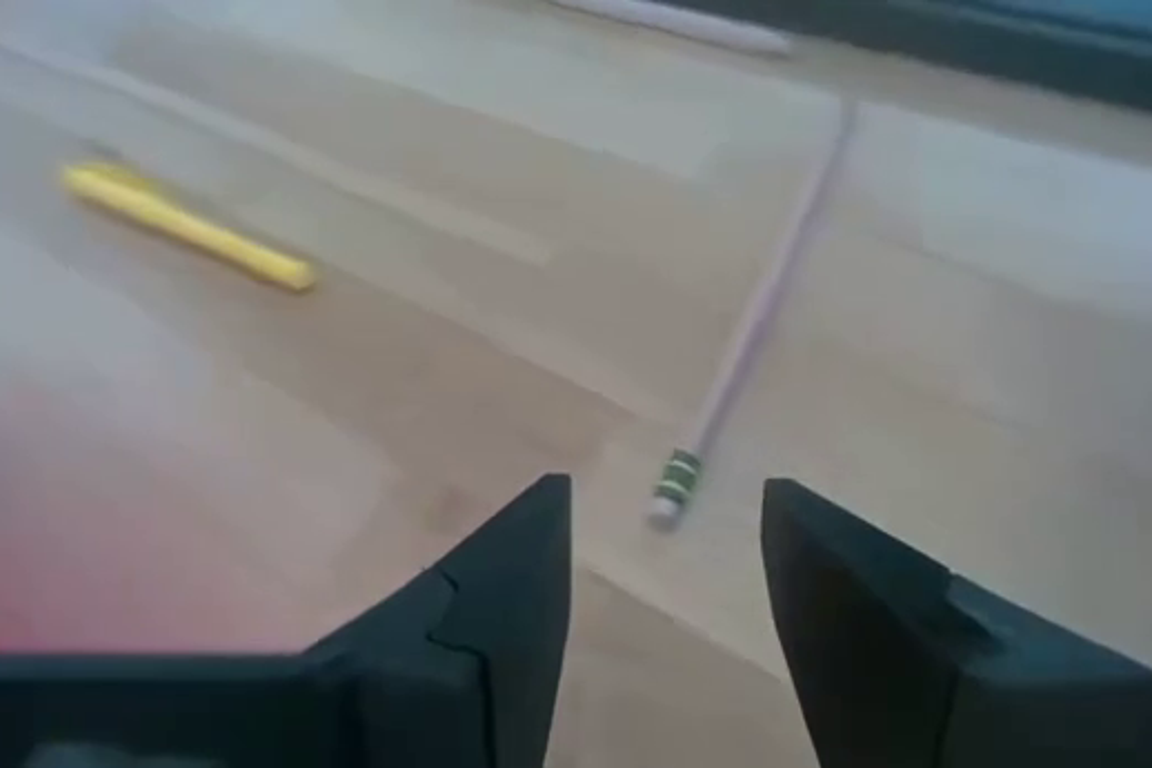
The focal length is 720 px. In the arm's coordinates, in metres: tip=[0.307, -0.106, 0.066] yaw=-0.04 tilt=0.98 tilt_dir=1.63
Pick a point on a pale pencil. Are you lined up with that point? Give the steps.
Pale pencil: at (748, 335)
Going straight down, the gripper lands at: (694, 662)
Error right in the picture ≈ 0.024 m
Error up in the picture ≈ 0.098 m
Picture right, in the arm's axes = (cos(yaw), sin(yaw)) = (cos(-0.04), sin(-0.04)) = (0.999, -0.040)
Picture up, in the arm's axes = (-sin(yaw), cos(yaw)) = (0.040, 0.999)
Move = error right × picture right + error up × picture up = 0.024 × (0.999, -0.040) + 0.098 × (0.040, 0.999) = (0.028, 0.097) m
Goal = tip + move = (0.307, -0.106) + (0.028, 0.097) = (0.335, -0.009) m
Length of the move = √(0.028² + 0.097²) = 0.101 m
Lined up (within 0.02 m)? 0.101 ≥ 0.02, so no
